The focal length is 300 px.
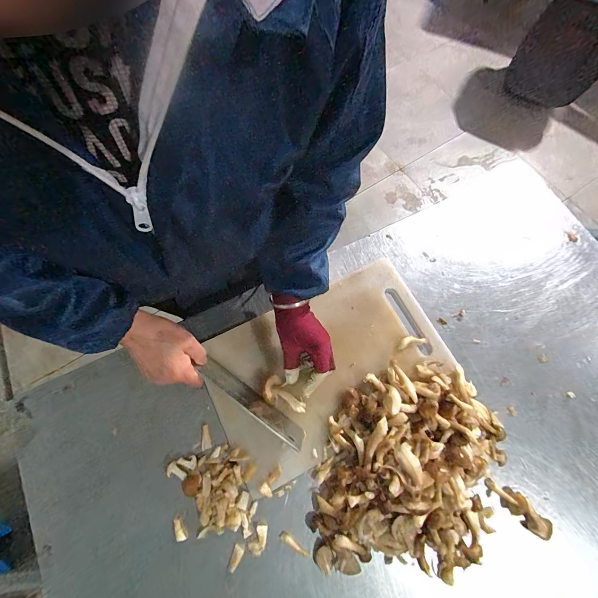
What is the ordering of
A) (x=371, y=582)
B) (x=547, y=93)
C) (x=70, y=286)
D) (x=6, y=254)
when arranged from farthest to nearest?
(x=547, y=93) → (x=371, y=582) → (x=70, y=286) → (x=6, y=254)

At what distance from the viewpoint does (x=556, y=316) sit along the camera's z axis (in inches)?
22.27

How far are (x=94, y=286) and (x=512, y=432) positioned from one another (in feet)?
2.089

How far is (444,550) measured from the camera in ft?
1.369

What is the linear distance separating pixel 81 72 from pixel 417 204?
1484mm

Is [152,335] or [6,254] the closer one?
[6,254]

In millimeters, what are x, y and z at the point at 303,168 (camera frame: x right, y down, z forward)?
(6, -148, 346)

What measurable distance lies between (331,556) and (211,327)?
0.379 meters

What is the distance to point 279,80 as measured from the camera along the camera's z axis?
273mm

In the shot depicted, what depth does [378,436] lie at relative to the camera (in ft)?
1.422

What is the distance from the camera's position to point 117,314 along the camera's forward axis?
13.90 inches

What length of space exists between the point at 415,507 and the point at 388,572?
121 mm

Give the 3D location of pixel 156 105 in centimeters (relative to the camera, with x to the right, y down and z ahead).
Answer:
(-7.1, -9.6, 15.2)

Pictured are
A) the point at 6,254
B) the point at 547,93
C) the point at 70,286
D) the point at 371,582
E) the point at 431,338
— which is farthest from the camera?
the point at 547,93

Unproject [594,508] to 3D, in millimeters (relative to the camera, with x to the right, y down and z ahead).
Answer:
(444, 315, 458)

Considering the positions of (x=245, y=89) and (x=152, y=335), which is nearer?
(x=245, y=89)

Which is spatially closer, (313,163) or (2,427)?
(313,163)

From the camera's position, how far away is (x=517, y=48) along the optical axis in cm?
174.7

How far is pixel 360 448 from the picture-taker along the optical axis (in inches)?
17.34

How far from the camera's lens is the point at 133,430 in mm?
484

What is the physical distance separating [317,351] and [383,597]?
34.2 centimetres

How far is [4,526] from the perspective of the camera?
90.1 centimetres

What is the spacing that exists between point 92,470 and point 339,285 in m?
0.484
